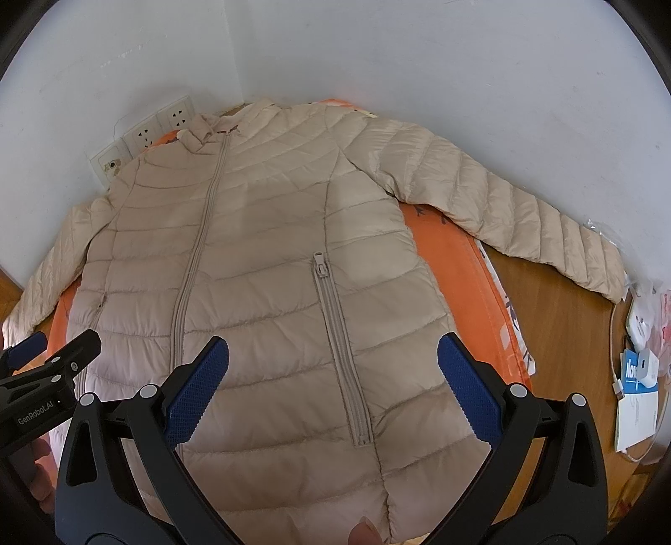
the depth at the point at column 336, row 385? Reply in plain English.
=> It's 16.3 centimeters away.
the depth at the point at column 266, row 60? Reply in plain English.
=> It's 39.4 centimeters away.
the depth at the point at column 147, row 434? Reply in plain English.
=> It's 4.6 centimeters away.
